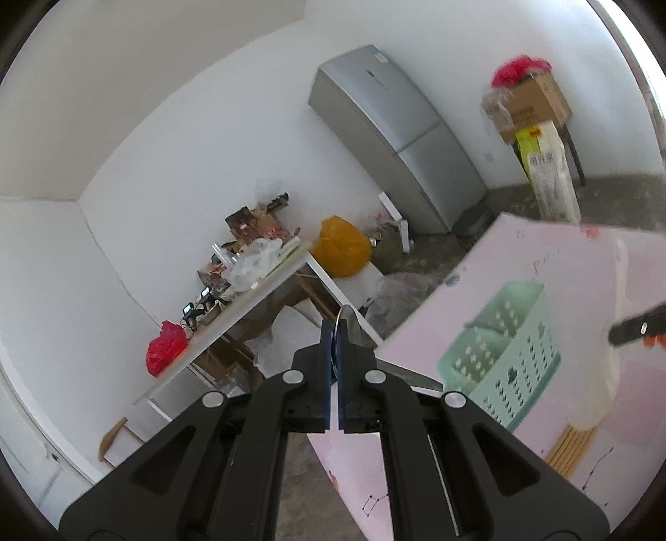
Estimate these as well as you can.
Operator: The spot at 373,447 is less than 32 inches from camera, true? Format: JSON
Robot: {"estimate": true}
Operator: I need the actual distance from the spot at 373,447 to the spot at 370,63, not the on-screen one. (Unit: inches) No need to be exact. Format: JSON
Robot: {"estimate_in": 88}
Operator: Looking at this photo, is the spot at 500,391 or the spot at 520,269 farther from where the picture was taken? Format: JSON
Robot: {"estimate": "spot at 520,269"}
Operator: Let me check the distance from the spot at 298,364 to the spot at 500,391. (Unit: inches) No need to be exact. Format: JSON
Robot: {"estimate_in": 8}
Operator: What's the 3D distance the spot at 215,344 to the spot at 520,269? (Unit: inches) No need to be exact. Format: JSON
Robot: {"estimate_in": 78}
